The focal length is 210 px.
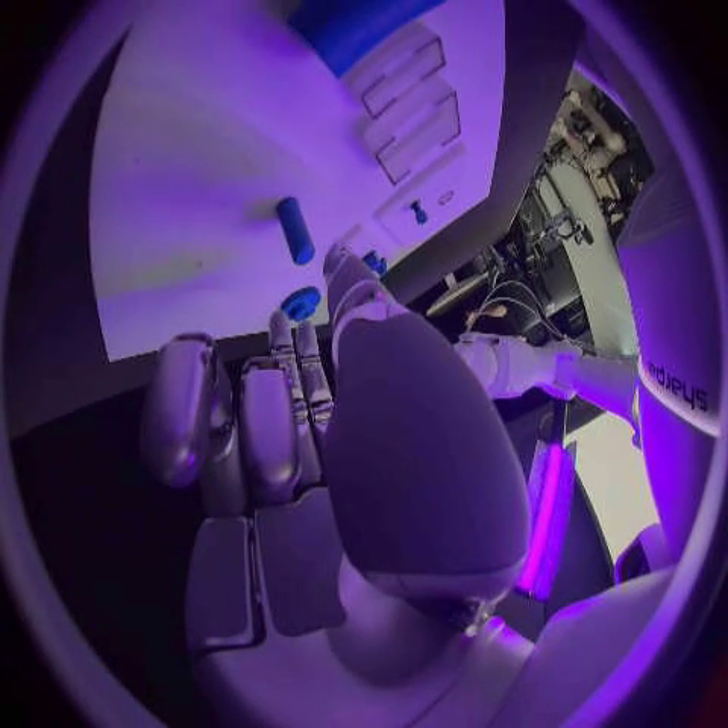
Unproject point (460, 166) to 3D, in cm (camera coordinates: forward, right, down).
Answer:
(17.0, 11.2, -17.5)

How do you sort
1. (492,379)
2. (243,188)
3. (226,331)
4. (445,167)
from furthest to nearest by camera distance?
(492,379) → (226,331) → (445,167) → (243,188)

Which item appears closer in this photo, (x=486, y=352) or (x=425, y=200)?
(x=425, y=200)

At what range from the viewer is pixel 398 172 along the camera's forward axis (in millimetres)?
131

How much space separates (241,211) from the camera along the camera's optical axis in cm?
11.1

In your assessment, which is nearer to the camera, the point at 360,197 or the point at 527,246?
the point at 360,197

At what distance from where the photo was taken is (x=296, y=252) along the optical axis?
0.119 m

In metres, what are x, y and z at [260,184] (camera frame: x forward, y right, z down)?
(0.102, -0.064, -0.091)

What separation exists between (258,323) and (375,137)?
24.6cm

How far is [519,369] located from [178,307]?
0.554 meters

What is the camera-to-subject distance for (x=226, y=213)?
103mm

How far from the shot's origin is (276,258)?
0.579ft

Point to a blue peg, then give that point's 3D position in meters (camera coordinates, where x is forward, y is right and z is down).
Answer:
(296, 228), at (0.119, -0.042, -0.071)

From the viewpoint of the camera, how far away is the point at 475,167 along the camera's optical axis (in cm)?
18.1

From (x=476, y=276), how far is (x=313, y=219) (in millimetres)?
1771

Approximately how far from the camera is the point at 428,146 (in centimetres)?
11.8

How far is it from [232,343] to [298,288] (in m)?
0.135

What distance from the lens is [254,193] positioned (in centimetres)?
10.5
